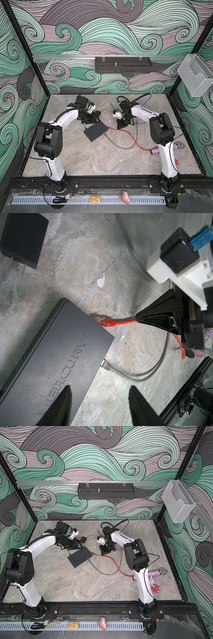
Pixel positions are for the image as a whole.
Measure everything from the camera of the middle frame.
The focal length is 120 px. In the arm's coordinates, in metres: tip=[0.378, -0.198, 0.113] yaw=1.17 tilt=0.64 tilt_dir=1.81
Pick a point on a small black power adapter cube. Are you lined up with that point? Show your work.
Small black power adapter cube: at (23, 239)
Spot straight below the gripper: (67, 357)
Offset right in the image ≈ -0.043 m
Offset up in the image ≈ 0.128 m
Image right, in the arm's axes = (cos(yaw), sin(yaw)) = (cos(1.17), sin(1.17)) = (0.390, 0.921)
Image up, in the arm's axes = (-sin(yaw), cos(yaw)) = (-0.921, 0.390)
Move = offset right * image right + offset up * image up = -0.043 * (0.390, 0.921) + 0.128 * (-0.921, 0.390) = (-0.135, 0.010) m
Goal = tip + move = (0.378, -0.198) + (-0.135, 0.010) = (0.243, -0.188) m
Distance to move = sqrt((-0.135)^2 + 0.010^2) = 0.135 m
Lined up (within 0.02 m)? 0.135 >= 0.02, so no
